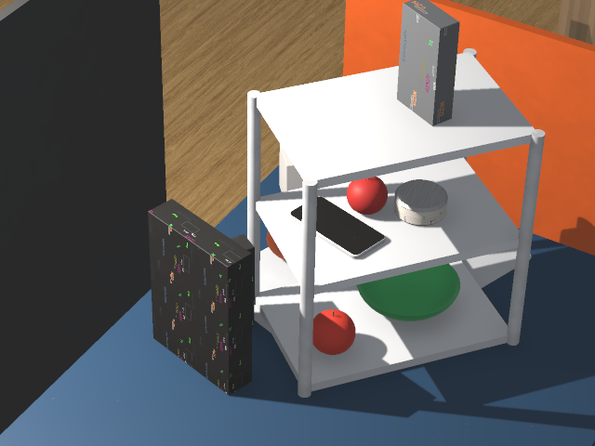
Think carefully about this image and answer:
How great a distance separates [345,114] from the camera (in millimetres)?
2716

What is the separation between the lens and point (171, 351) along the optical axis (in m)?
2.91

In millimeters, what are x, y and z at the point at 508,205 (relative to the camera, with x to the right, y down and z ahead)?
(406, -33, 3433)

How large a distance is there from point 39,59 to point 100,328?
28.17 inches

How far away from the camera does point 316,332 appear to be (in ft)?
9.36

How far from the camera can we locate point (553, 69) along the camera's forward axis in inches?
126.23

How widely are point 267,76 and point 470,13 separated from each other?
1.90 metres

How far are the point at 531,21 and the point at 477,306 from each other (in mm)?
2516

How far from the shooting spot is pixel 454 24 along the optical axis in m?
2.60

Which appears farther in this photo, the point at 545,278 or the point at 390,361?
the point at 545,278

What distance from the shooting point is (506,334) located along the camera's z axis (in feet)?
9.63

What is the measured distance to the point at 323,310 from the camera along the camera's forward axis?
9.752 feet

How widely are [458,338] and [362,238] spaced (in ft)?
0.88

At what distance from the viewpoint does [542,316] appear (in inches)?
117.94

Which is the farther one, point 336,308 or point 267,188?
point 267,188

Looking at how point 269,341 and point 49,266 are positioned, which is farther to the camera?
point 49,266

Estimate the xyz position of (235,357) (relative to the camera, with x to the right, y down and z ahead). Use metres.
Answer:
(-0.097, 0.210, 2.793)
